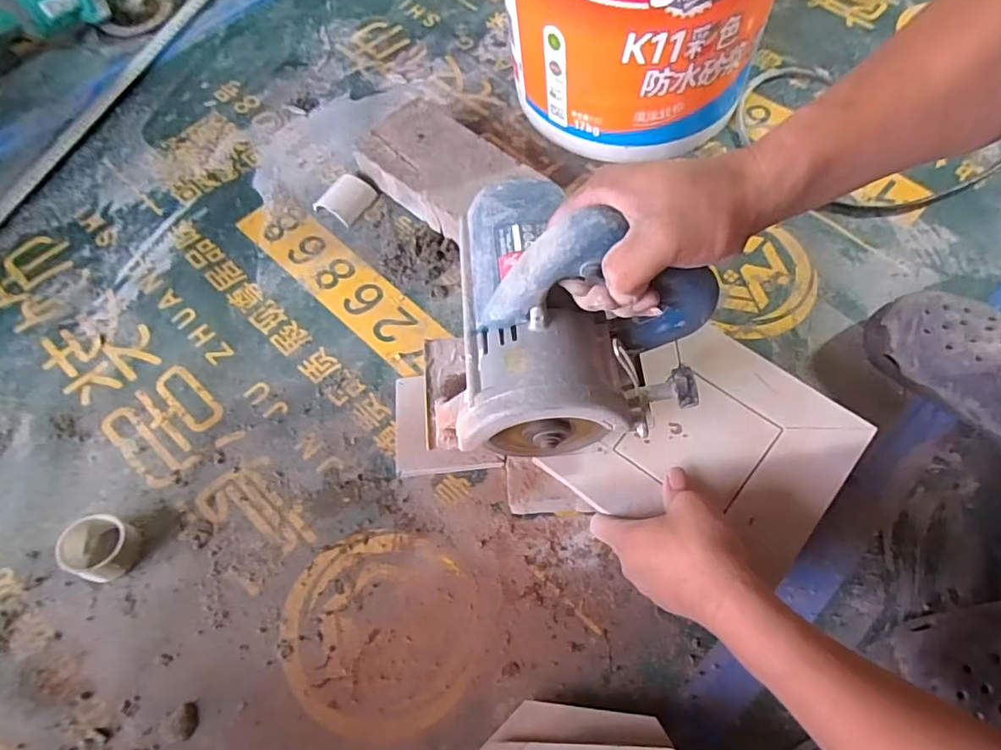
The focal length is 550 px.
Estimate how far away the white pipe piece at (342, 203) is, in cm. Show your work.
Opposite edges: (313, 209), (377, 191)
Actual size ≈ 7.4 cm
Size in pixels = sqrt((377 - 313)^2 + (209 - 191)^2) = 66 px
Distance from the camera = focal length * actual size / size in pixels = 550 * 7.4 / 66 = 61.7 cm
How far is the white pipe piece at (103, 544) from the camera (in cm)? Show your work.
Opposite edges: (54, 549), (141, 549)
Actual size ≈ 7.5 cm
Size in pixels = 141 - 54 = 87 px
Distance from the camera = focal length * actual size / size in pixels = 550 * 7.5 / 87 = 47.4 cm
